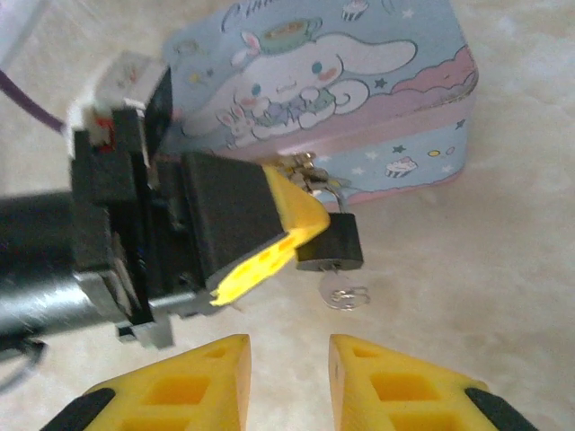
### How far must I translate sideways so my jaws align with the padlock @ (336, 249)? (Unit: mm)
22 to the right

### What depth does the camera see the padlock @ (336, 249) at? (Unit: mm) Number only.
165

